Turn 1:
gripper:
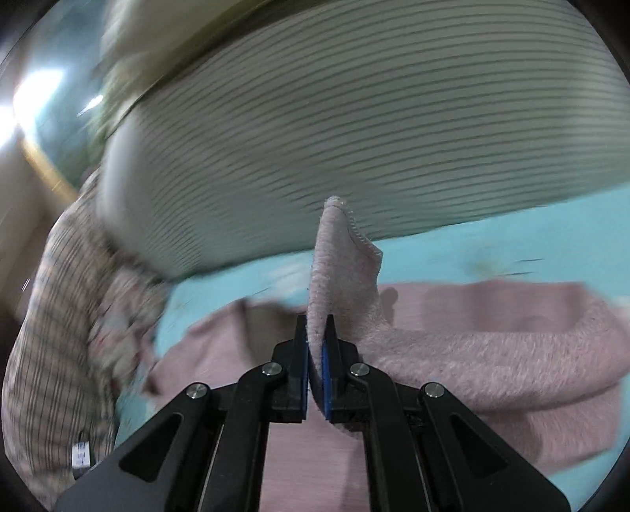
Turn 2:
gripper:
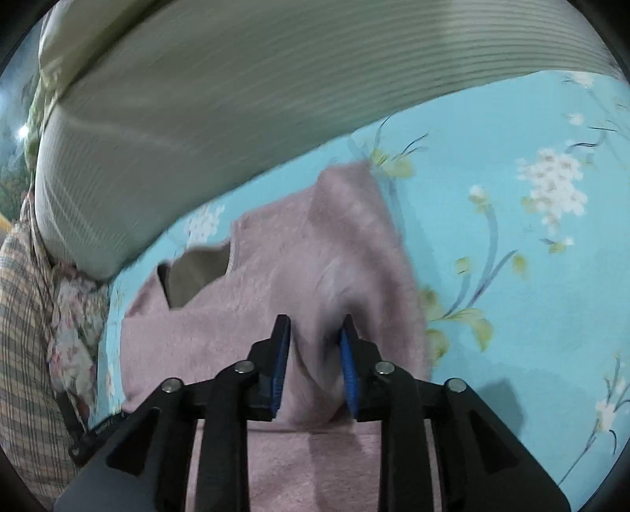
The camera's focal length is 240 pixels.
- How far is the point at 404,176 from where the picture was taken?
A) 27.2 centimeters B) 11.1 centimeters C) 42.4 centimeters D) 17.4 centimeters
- D) 17.4 centimeters
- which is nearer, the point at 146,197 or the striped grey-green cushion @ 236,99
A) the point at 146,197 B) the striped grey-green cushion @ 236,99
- B) the striped grey-green cushion @ 236,99
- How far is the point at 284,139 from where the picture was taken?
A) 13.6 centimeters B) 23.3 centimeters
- B) 23.3 centimeters
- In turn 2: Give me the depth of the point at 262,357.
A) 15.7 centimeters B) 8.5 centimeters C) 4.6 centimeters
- B) 8.5 centimeters
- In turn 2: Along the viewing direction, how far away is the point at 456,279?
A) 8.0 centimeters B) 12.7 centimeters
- B) 12.7 centimeters
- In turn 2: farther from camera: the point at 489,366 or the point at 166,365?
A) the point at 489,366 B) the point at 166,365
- B) the point at 166,365
